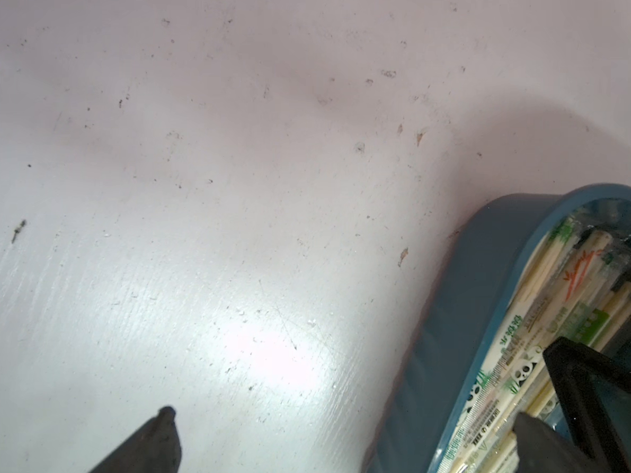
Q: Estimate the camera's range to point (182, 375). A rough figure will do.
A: 19 cm
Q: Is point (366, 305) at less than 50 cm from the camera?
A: yes
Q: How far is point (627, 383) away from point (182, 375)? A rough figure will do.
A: 22 cm
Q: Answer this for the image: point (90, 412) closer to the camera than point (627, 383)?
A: no
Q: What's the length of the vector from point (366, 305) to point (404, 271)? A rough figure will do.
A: 3 cm
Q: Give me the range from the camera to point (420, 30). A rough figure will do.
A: 18 cm
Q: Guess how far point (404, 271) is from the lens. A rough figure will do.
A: 20 cm
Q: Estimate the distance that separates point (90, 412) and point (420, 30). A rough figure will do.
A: 25 cm
